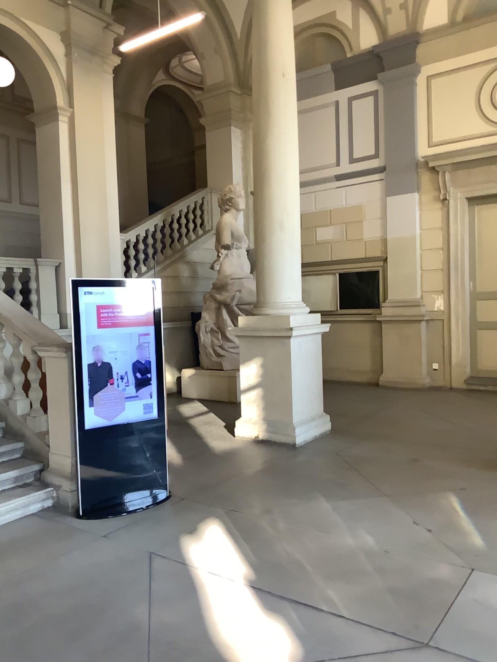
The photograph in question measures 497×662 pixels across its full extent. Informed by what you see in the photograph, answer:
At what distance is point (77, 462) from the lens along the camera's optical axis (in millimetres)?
4238

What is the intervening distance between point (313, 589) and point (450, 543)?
41.2 inches

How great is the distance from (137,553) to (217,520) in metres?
0.69

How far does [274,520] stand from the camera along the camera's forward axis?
12.9 feet

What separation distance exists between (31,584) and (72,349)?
182 cm

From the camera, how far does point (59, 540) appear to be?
3.71 metres

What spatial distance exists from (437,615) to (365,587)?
0.41 m

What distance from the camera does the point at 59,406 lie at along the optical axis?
176 inches

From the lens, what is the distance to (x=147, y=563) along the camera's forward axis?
332 cm

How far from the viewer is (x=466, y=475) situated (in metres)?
4.69

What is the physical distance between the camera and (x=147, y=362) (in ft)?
15.0

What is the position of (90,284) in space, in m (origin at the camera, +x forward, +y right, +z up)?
(4.34, -1.24, 0.31)

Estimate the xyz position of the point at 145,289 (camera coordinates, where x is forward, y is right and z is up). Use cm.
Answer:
(459, -86, 29)

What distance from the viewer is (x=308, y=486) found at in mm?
4637

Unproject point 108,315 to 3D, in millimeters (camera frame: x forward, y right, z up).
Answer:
(4379, -1107, 66)

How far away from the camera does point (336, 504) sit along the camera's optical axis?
419 cm
